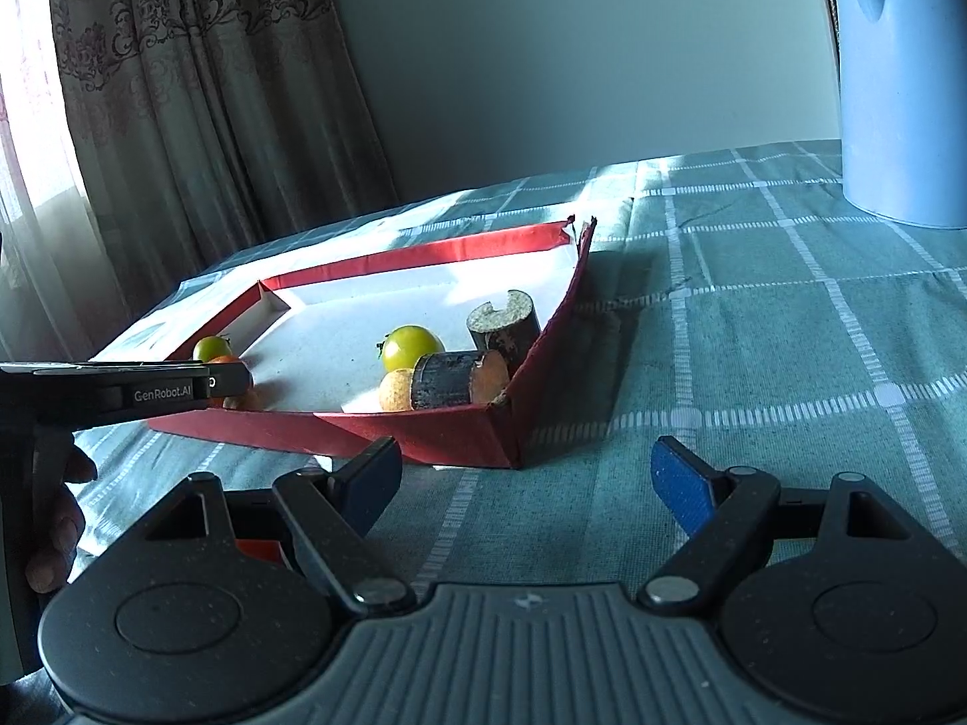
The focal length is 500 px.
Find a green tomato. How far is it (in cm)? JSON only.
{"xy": [404, 346], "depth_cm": 25.4}
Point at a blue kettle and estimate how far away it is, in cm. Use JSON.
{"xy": [915, 108], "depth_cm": 25.5}
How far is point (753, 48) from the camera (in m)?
0.820
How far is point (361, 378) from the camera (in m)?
0.295
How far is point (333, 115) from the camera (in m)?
1.243
